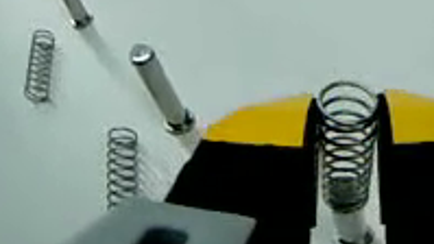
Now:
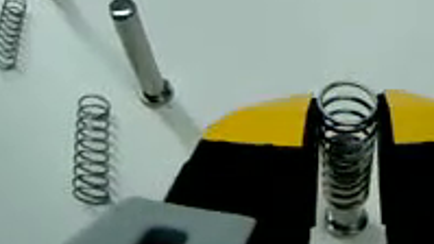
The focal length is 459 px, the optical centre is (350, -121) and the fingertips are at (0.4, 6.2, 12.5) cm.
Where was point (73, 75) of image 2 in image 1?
[102, 106]
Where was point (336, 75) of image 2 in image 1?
[339, 75]
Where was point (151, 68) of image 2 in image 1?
[172, 100]
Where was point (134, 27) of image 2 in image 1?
[153, 69]
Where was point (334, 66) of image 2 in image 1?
[342, 70]
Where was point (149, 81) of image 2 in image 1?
[171, 112]
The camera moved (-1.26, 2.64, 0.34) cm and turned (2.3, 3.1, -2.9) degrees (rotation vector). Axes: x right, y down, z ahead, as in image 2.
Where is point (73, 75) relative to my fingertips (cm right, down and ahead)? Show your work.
In image 1: (102, 106)
Lens distortion: too large to triangulate
Estimated depth ≈ 19.0 cm
Right of the camera ≈ -14.4 cm
Down from the camera ≈ 10.2 cm
Offset = (right, down, depth) - fingertips = (-14.4, 10.2, 19.0) - (0.4, 6.2, 12.5) = (-14.8, 4.0, 6.5) cm
Would the fingertips close on that exact spot? no
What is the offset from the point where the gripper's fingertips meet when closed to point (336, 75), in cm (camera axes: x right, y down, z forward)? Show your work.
In image 1: (339, 75)
Lens distortion: too large to triangulate
Estimated depth ≈ 20.7 cm
Right of the camera ≈ -0.7 cm
Down from the camera ≈ 9.5 cm
Offset = (right, down, depth) - fingertips = (-0.7, 9.5, 20.7) - (0.4, 6.2, 12.5) = (-1.1, 3.3, 8.2) cm
Would the fingertips close on that exact spot? no
